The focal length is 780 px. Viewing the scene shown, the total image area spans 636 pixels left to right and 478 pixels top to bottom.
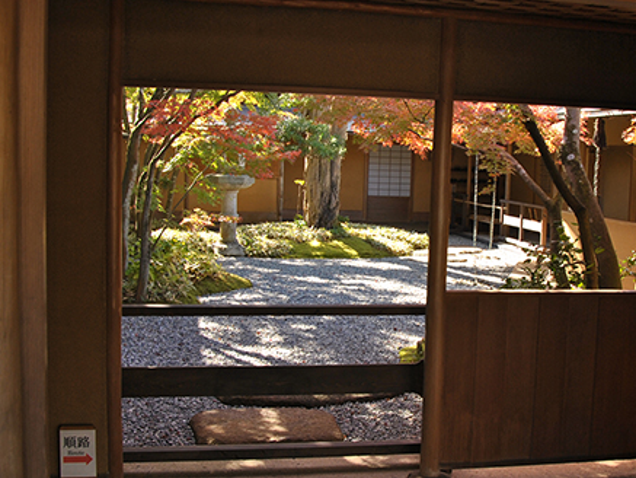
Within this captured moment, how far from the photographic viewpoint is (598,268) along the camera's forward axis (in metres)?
6.52

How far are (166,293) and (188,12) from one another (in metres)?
5.13

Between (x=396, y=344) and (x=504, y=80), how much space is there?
4.11 m

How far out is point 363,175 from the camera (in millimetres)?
17682

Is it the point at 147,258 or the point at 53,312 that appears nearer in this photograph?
the point at 53,312

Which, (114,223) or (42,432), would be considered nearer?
(42,432)

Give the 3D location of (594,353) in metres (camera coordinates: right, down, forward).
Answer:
(1.54, 0.63, 4.21)

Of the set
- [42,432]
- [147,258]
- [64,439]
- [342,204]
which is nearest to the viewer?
[42,432]

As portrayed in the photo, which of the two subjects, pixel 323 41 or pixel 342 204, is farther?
pixel 342 204

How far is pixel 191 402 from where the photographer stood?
6101mm

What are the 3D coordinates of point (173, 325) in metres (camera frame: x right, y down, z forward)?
(-1.49, 0.90, 8.22)

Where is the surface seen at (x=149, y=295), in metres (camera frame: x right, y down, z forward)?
(-1.76, 0.59, 8.29)

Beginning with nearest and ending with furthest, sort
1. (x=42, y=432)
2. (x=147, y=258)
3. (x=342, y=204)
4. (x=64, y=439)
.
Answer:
(x=42, y=432) < (x=64, y=439) < (x=147, y=258) < (x=342, y=204)

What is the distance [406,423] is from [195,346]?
2493mm

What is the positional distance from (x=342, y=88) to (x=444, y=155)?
24.5 inches

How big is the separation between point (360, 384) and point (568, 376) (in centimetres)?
116

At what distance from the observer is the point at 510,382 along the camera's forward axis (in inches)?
163

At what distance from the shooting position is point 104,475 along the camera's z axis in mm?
3980

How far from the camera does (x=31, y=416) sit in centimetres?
198

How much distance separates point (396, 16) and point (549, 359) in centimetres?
200

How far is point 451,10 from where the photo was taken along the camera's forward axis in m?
3.84

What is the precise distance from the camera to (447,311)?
160 inches

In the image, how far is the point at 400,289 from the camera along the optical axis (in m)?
10.1
